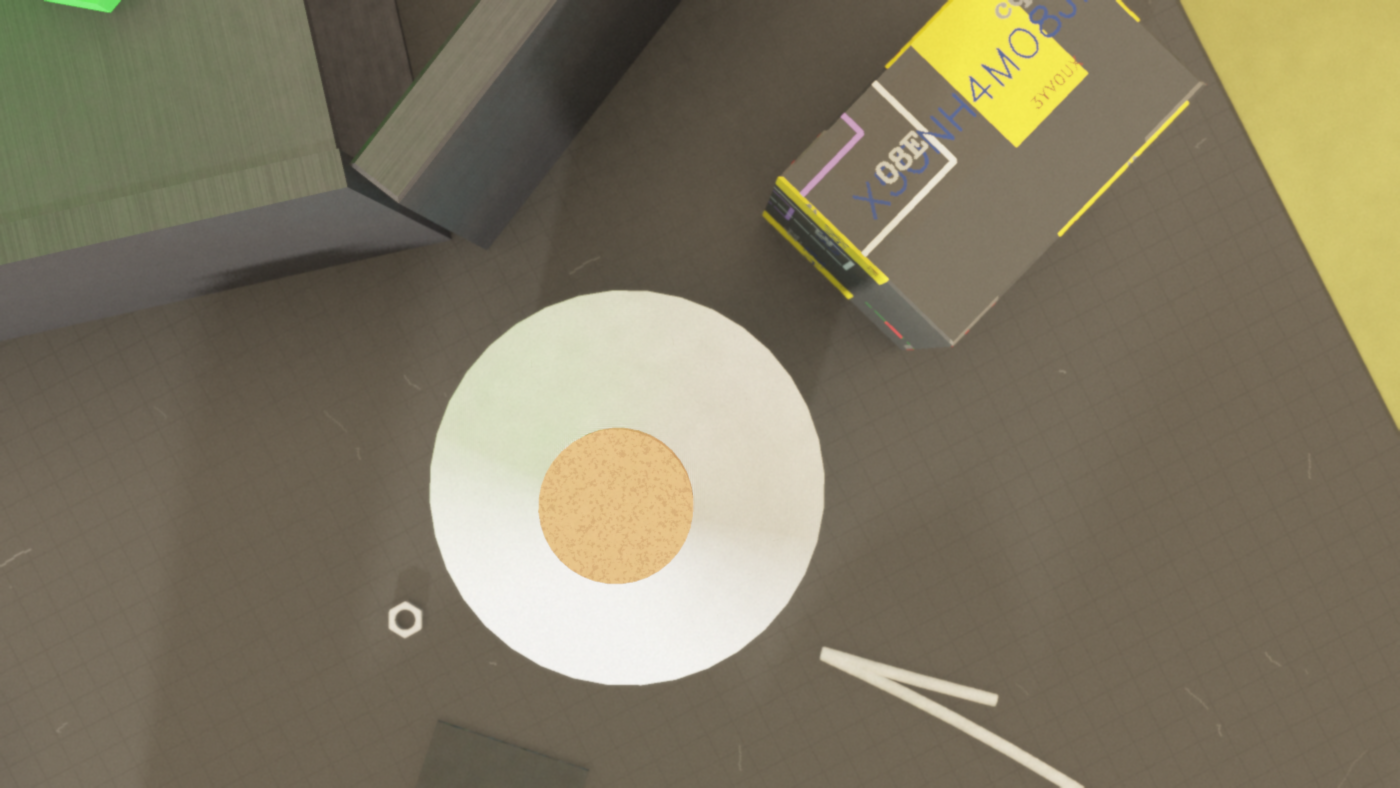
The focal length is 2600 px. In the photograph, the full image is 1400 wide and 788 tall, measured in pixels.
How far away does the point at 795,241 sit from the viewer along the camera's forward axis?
78.9cm

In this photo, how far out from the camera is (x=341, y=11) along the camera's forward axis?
2.633 ft

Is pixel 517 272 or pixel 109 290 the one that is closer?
pixel 109 290

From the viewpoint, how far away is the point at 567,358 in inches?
21.88

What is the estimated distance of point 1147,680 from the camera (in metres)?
0.813

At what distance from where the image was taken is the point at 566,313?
0.574 metres

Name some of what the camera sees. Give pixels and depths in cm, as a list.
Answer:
- bottle [627,487]: 50.2 cm
- box [975,156]: 64.5 cm

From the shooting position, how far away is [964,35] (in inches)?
25.38

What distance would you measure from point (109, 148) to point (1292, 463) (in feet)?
1.325

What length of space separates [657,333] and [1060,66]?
145 millimetres

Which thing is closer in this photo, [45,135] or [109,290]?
[45,135]

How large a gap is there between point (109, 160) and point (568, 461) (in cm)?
14.1

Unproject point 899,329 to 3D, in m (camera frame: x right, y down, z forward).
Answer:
(0.057, -0.018, 0.745)

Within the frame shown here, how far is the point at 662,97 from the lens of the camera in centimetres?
81.1

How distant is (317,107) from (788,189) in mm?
134

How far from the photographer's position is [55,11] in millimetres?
571

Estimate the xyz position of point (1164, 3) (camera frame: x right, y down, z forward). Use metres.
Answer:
(0.145, -0.122, 0.811)

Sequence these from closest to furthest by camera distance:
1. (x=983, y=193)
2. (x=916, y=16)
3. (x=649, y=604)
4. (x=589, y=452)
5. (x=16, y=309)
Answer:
(x=589, y=452)
(x=649, y=604)
(x=983, y=193)
(x=16, y=309)
(x=916, y=16)
